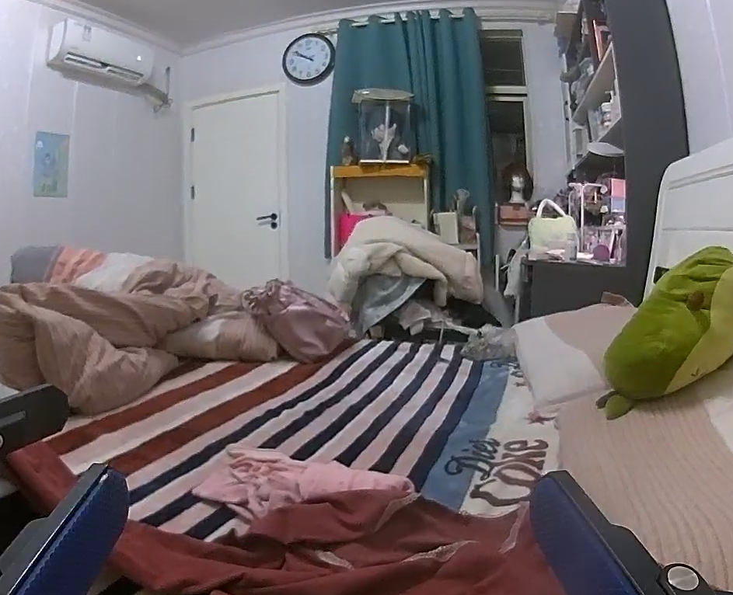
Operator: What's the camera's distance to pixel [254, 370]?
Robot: about 122 cm
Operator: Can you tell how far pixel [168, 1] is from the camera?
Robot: about 272 cm
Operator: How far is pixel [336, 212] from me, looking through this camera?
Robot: about 320 cm
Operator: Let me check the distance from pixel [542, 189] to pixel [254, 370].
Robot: about 245 cm
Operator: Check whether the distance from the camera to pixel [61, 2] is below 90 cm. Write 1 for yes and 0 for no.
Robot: 0
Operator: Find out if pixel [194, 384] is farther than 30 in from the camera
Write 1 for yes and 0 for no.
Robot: 1
